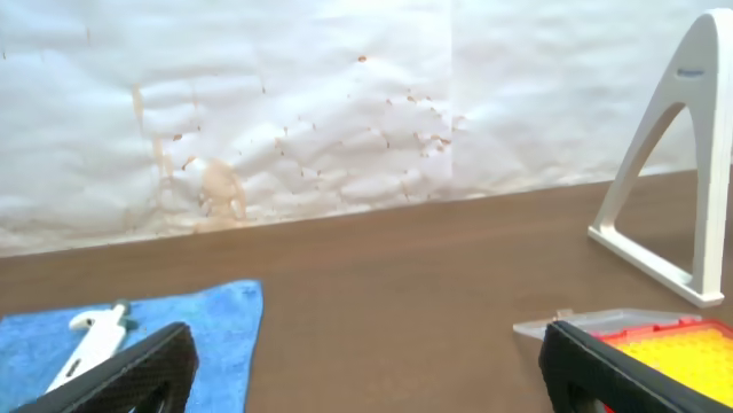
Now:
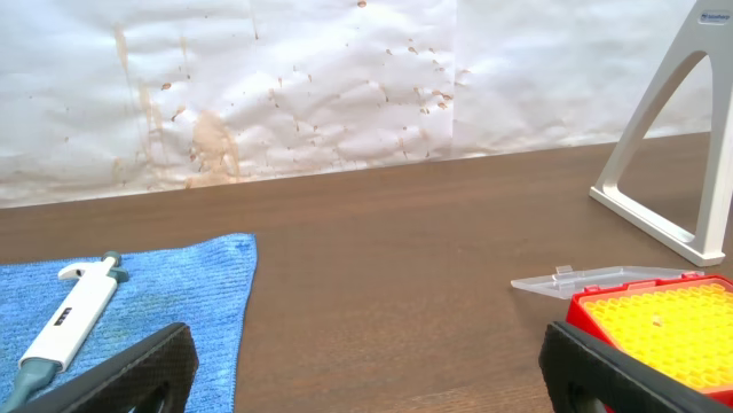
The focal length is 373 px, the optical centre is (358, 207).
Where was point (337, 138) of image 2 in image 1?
[340, 182]
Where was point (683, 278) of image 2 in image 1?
[680, 323]
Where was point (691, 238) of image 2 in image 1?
[688, 278]
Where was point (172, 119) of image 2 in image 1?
[182, 168]
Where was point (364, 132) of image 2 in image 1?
[366, 176]
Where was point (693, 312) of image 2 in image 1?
[692, 359]
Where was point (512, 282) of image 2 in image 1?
[514, 327]
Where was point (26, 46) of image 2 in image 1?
[51, 104]
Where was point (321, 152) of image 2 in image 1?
[325, 195]
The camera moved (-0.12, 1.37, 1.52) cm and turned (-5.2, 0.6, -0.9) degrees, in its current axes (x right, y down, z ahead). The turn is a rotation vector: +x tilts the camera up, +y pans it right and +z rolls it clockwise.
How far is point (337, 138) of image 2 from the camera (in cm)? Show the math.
Same point in image 1: (340, 182)
Lens distortion: small
Without the rotation = (340, 182) rotated by (5.2, -0.6, 0.9) degrees = (337, 147)
Disparity in y = 147 - 138 = 9 px, too small to triangulate
Depth by eye ≈ 59.8 cm
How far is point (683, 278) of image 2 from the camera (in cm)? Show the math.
Same point in image 1: (680, 323)
Lens distortion: small
Without the rotation = (680, 323) rotated by (5.2, -0.6, 0.9) degrees = (664, 291)
Disparity in x = 664 - 683 = -19 px
Pixels from centre = 664 - 358 = 306 px
Depth = (focal length * move right - pixels from centre * move ahead) / disparity = (373 * (-0.12) - 306 * 1.52) / (-19) = (-44.76 - 465.12) / (-19) = -509.88 / (-19) = 26.8 cm
